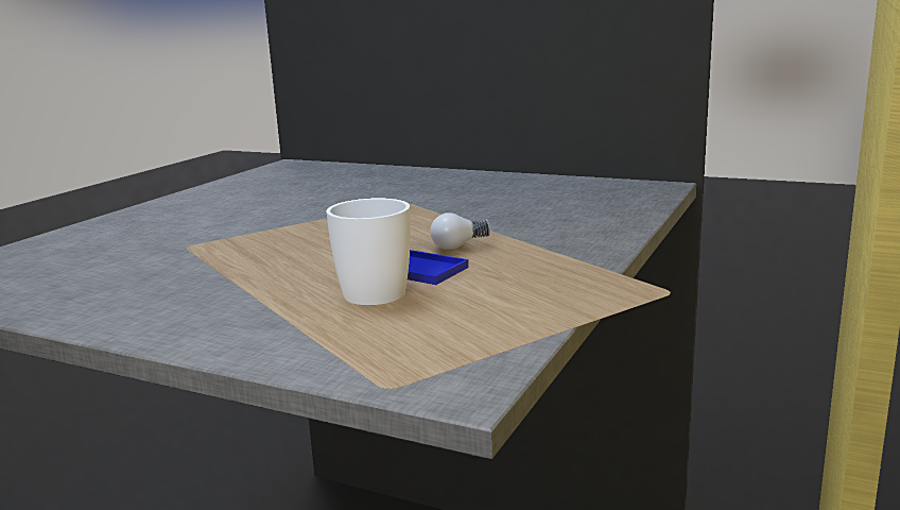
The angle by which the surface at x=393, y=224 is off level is 89 deg.
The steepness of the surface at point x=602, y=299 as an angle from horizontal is 0 deg.
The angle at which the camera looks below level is 18 deg.
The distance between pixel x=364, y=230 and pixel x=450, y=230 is 22.9 centimetres.
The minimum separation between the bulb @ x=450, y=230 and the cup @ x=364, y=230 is 12.6 centimetres.
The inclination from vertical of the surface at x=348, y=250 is 4 deg.
